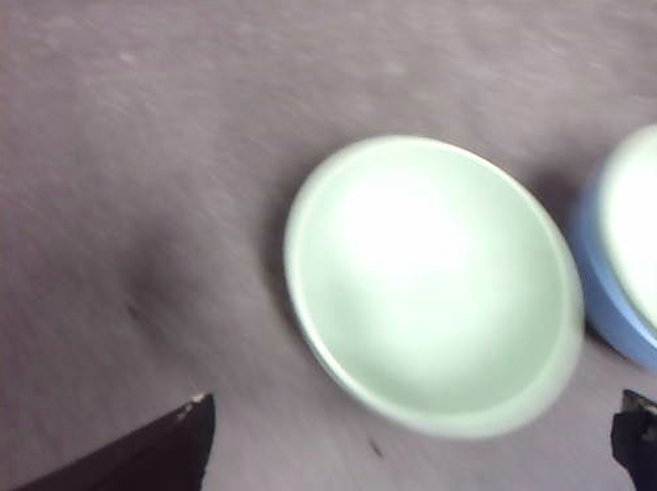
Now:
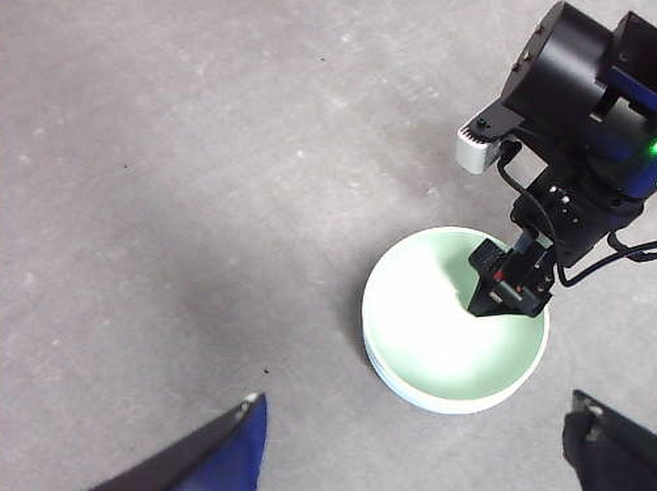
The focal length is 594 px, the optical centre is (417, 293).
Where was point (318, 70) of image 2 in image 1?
out of view
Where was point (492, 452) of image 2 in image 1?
out of view
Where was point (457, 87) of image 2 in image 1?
out of view
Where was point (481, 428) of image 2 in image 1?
out of view
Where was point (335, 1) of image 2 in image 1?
out of view
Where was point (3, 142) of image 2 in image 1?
out of view
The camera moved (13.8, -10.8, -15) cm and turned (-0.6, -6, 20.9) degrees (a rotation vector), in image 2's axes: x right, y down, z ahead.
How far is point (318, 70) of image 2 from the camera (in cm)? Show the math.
Same point in image 1: out of view, so can't triangulate
Depth ≈ 62.7 cm
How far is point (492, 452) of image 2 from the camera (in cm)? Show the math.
Same point in image 1: out of view, so can't triangulate
Depth ≈ 47.6 cm
